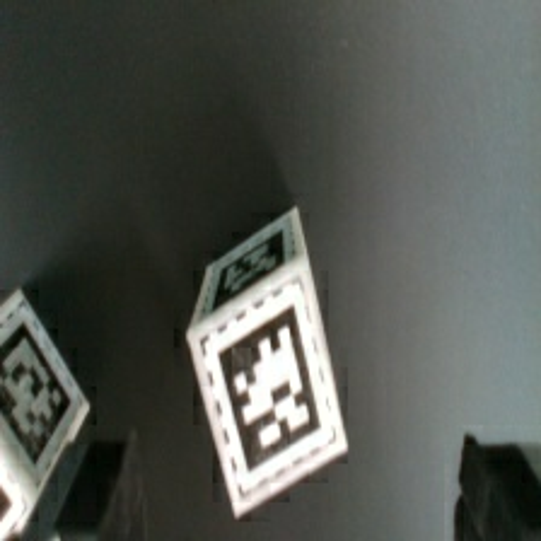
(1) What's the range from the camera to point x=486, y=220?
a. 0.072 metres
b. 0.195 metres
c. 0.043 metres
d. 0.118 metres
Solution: d
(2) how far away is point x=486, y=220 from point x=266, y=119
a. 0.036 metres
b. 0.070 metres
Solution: b
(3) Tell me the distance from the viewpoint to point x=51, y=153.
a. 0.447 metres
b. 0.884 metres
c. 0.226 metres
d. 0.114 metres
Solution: d
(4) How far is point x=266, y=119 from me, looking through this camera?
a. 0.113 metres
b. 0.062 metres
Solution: a
